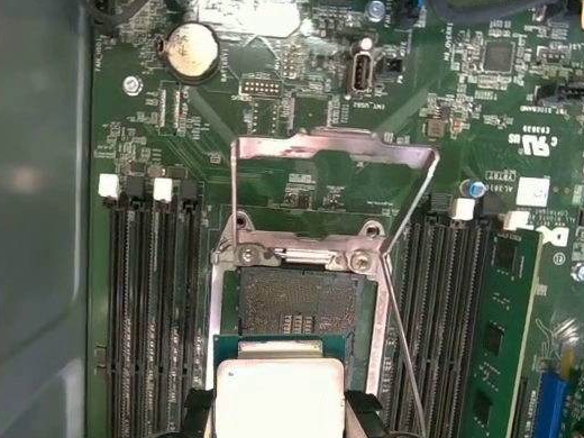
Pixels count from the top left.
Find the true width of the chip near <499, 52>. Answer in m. 0.012
